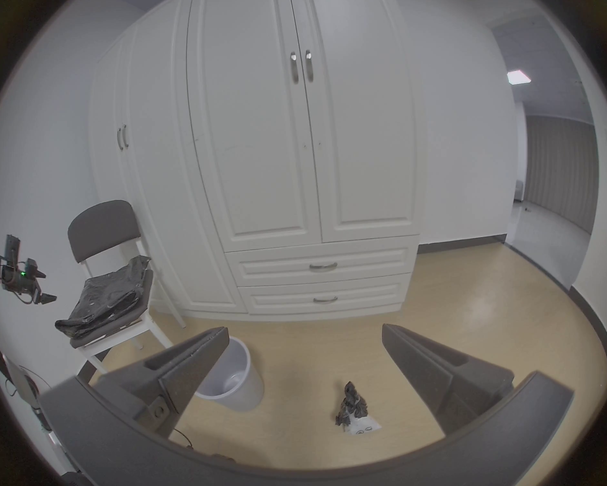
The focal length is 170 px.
**Camera-to-spot at (448,165) range in cm?**
~92.2 cm.

**Identify whichever of the spot at (263,290) and the spot at (227,105) lies farther from the camera.**
The spot at (263,290).

**Tell me the distance from the camera to the spot at (314,376). (in cm)**
~55.4 cm.

